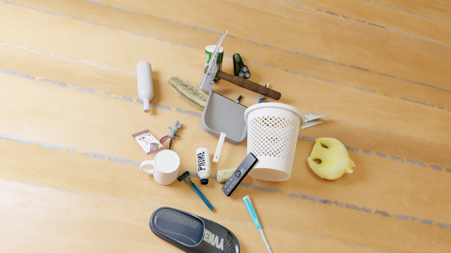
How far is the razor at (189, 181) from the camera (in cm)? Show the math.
Edges: (184, 172), (210, 210)
Real size across the view ≈ 14.1 cm
Apparent size = √((210 − 184)² + (210 − 172)²) = 46 px
Focal length ≈ 320 px
Depth = focal length × real size ÷ apparent size = 320 × 14.1 ÷ 46 = 98.1 cm
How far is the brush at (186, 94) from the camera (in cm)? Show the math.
Edges: (168, 79), (205, 103)
Real size across the view ≈ 15.8 cm
Apparent size = √((205 − 168)² + (103 − 79)²) = 44 px
Depth = focal length × real size ÷ apparent size = 320 × 15.8 ÷ 44 = 114.9 cm
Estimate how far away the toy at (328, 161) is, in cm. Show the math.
Edges: (308, 163), (354, 163)
Real size across the view ≈ 16.0 cm
Apparent size = 354 − 308 = 46 px
Depth = focal length × real size ÷ apparent size = 320 × 16.0 ÷ 46 = 111.3 cm
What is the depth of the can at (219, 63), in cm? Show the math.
Edges: (221, 46), (217, 82)
Real size across the view ≈ 13.1 cm
Apparent size = √((221 − 217)² + (82 − 46)²) = 36 px
Depth = focal length × real size ÷ apparent size = 320 × 13.1 ÷ 36 = 116.4 cm
